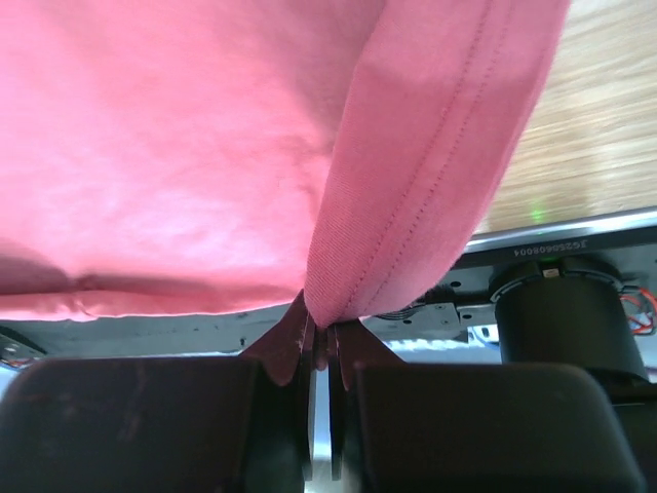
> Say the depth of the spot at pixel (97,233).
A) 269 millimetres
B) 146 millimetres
A
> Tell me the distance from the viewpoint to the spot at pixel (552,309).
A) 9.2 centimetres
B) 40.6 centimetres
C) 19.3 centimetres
C
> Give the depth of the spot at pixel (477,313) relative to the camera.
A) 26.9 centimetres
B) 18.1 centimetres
A
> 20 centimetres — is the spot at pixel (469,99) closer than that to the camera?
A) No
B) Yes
B
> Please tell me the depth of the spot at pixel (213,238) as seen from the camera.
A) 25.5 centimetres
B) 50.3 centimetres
A
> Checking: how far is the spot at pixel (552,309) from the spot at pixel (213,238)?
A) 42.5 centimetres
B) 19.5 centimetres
B
